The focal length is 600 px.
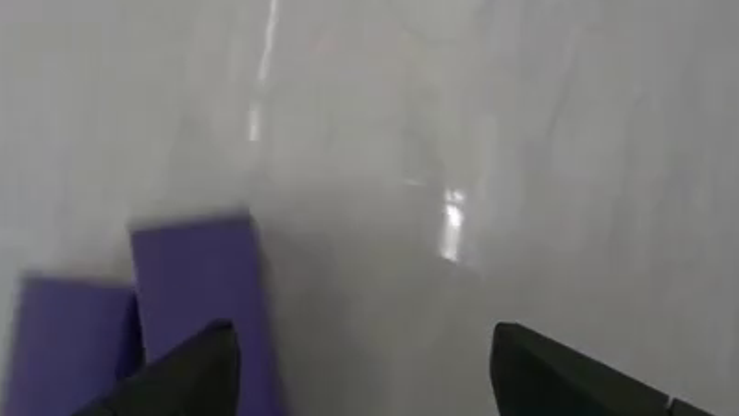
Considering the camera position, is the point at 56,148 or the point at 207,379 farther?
the point at 56,148

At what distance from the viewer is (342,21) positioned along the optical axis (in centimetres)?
13.9

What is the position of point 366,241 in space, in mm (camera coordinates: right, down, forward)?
(-1, 7, 133)

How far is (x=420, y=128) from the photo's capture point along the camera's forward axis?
13.7 cm

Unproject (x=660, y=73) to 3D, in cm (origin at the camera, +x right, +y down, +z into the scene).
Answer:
(6.4, -3.0, 14.0)

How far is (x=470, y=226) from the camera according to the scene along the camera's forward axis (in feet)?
0.441

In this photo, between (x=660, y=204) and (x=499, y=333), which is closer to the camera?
(x=499, y=333)

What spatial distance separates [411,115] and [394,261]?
33mm

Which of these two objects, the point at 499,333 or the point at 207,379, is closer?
the point at 207,379

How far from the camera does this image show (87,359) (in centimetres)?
11.7

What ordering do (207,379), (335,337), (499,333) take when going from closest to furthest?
(207,379) → (499,333) → (335,337)

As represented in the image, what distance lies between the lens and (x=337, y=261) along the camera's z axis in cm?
13.2

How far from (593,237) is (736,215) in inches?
1.23

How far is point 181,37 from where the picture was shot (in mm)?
137

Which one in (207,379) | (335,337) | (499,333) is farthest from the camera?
(335,337)

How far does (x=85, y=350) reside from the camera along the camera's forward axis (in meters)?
0.117

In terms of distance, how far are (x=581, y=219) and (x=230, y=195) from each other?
7.8 cm

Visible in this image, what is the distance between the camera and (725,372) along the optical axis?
13.3 centimetres

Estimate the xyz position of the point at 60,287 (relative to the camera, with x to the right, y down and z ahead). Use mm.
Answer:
(-66, 17, 121)

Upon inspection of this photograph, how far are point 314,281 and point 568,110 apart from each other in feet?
0.223

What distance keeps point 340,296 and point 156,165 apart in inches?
2.03

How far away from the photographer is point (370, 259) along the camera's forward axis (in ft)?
0.436

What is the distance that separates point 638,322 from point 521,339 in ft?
0.159
